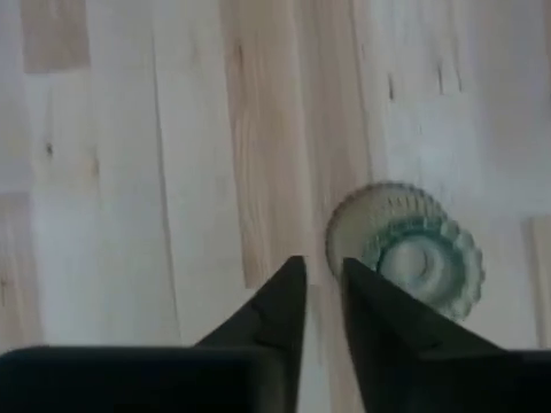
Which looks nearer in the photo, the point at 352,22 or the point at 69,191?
the point at 352,22

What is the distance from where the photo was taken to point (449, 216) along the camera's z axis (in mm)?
195

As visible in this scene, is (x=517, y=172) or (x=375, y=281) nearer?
(x=375, y=281)

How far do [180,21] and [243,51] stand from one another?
0.146ft

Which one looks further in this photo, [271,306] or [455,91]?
[455,91]

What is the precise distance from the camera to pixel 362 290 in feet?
0.27

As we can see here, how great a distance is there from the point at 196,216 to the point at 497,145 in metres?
0.17

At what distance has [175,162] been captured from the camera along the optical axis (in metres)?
0.23

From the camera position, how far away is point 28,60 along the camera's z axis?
24.5 centimetres

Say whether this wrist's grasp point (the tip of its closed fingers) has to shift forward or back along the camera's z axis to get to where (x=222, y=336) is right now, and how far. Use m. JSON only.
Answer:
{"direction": "back", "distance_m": 0.047}

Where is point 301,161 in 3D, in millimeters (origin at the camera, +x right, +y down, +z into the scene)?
(15, -26, 211)

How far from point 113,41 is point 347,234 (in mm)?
186

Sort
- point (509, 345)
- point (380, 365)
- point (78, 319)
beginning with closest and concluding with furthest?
point (380, 365), point (509, 345), point (78, 319)

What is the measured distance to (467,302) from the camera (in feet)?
0.63

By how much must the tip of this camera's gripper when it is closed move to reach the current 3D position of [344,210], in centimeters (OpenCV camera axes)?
(2.4, -1.7, 9.7)

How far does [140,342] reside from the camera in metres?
0.23

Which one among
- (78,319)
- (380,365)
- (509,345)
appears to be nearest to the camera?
(380,365)

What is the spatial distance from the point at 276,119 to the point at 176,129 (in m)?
0.06

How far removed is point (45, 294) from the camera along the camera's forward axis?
0.792 feet

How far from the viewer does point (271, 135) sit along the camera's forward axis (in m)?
0.21

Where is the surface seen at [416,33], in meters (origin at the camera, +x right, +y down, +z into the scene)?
(0.077, -0.094, 0.200)

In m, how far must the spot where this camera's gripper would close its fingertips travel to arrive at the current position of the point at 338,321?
0.11

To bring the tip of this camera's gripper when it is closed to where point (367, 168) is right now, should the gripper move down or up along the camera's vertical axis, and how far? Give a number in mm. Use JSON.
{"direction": "up", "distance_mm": 40}

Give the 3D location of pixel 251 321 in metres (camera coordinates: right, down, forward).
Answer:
(-0.004, 0.020, 0.066)

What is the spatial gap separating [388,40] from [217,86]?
0.329ft

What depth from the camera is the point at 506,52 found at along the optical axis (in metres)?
0.19

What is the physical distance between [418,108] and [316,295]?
0.12m
